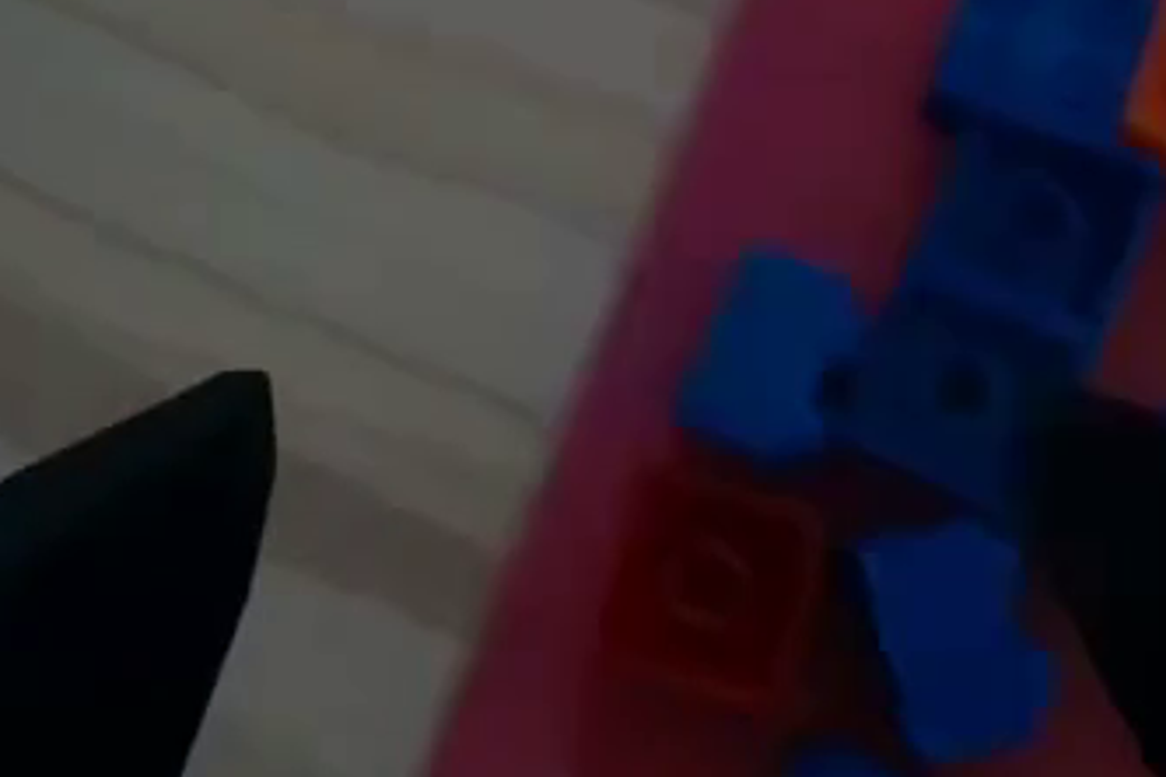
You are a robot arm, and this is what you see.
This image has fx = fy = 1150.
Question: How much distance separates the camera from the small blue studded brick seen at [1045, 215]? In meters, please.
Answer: Approximately 0.196 meters.

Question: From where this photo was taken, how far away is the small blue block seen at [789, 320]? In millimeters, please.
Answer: Approximately 187 millimeters.

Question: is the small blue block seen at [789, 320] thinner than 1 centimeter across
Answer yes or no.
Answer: No.

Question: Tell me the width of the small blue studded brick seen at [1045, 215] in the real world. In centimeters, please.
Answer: Approximately 3.3 centimeters.

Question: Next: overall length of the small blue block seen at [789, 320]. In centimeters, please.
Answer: Approximately 3.3 centimeters.

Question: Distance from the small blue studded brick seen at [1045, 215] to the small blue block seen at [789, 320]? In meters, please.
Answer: Approximately 0.050 meters.

